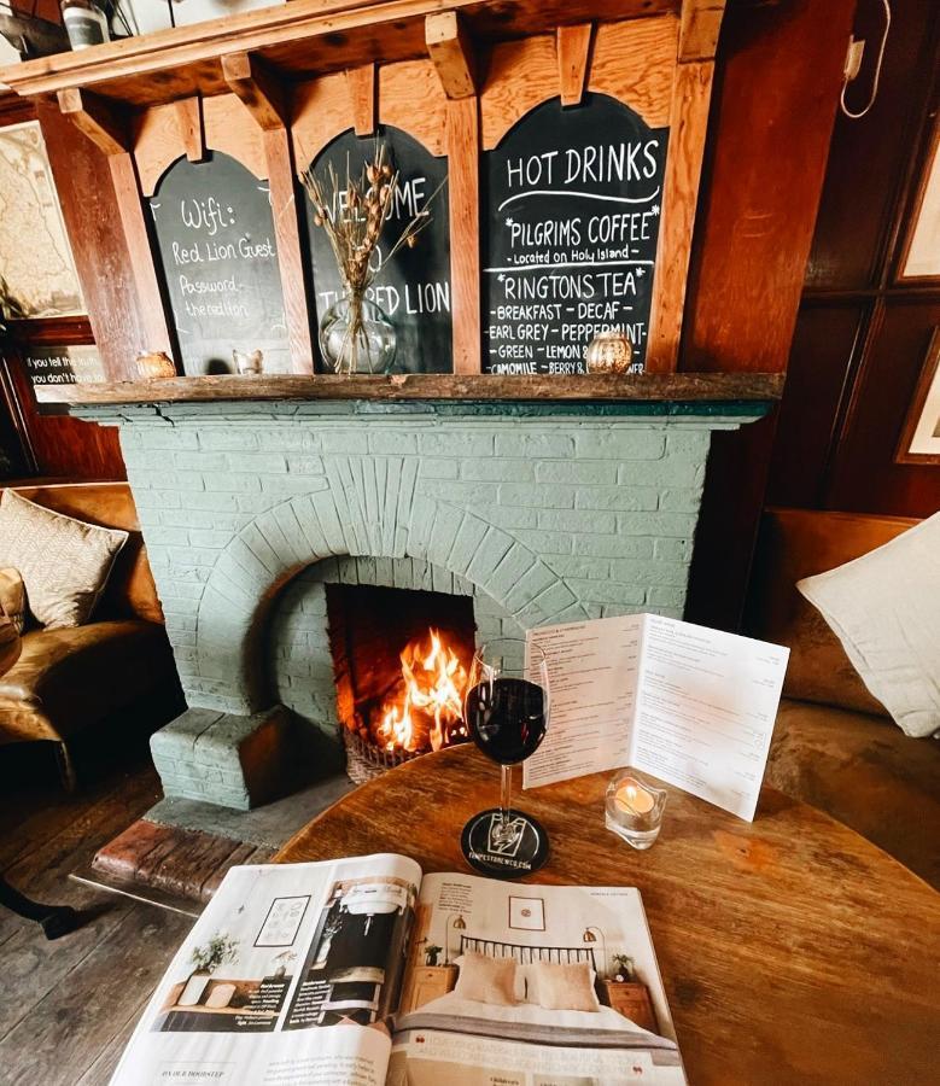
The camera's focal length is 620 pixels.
**Question:** Let me know the depth of the glass vase near (x=356, y=337). Give it in inches.
**Answer:** It's 41.6 in away.

**Question:** Width of the glass vase near (x=356, y=337) please. Give it in inches.
**Answer:** Probably around 5.8 in.

**Question:** How long is the glass of red wine near (x=509, y=746), as best you can tell? Give it in inches.
**Answer:** Around 9.1 in, longest side.

**Question:** Find the true width of the round drink coaster near (x=507, y=850). Give it in inches.
**Answer:** Looks like 3.4 in.

**Question:** Camera distance of the folded paper menu near (x=660, y=706)? Give it in inches.
**Answer:** Roughly 26.4 in.

